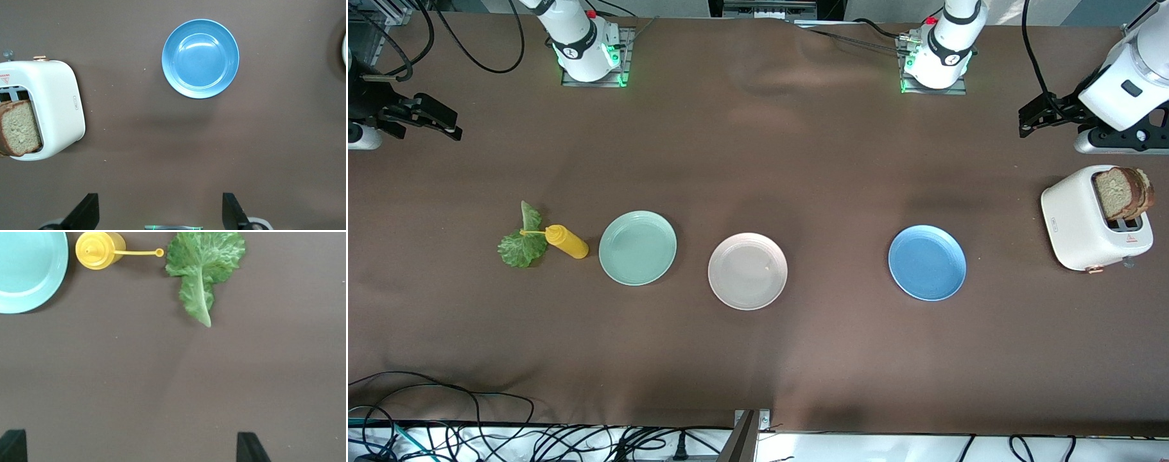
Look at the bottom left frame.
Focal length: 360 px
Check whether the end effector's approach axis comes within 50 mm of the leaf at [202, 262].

No.

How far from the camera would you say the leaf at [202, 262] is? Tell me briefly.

The depth is 549 mm.

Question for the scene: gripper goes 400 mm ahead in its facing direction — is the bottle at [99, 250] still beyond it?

No.

